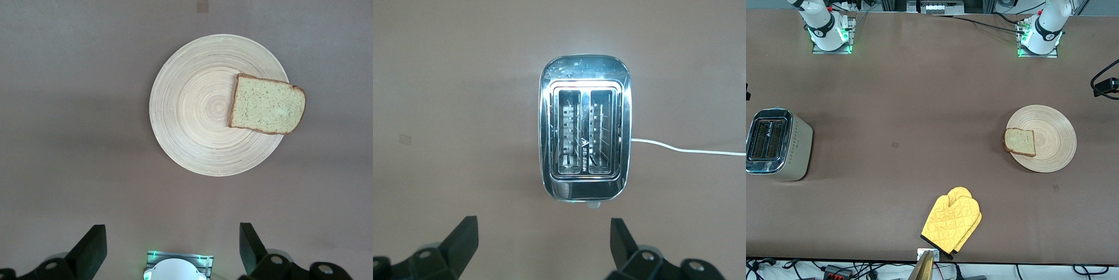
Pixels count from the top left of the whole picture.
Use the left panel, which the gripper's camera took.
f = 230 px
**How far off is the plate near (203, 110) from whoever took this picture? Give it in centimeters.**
Around 50.6 cm.

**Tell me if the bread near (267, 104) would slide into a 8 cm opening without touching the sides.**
No.

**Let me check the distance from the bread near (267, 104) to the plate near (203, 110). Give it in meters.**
Around 0.135 m.

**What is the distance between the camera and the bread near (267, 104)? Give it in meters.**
Around 0.460 m.

